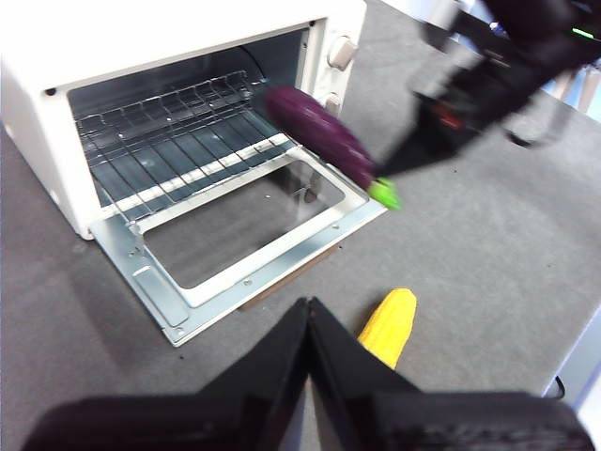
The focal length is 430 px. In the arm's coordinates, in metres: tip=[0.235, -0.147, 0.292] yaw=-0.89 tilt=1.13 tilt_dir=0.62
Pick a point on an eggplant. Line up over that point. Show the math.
Eggplant: pixel (319, 137)
Going straight down, the gripper lands: below the picture
Error right in the picture ≈ 0.023 m
Error up in the picture ≈ 0.245 m
Picture right, in the arm's axes = (cos(yaw), sin(yaw)) = (cos(-0.89), sin(-0.89)) = (0.629, -0.777)
Picture up, in the arm's axes = (-sin(yaw), cos(yaw)) = (0.777, 0.629)
Move = error right × picture right + error up × picture up = 0.023 × (0.629, -0.777) + 0.245 × (0.777, 0.629) = (0.205, 0.136) m
Target = tip + move = (0.235, -0.147) + (0.205, 0.136) = (0.440, -0.011) m
Distance to move = √(0.205² + 0.136²) = 0.246 m
Lined up before the move (within 0.02 m)? 0.246 ≥ 0.02, so no
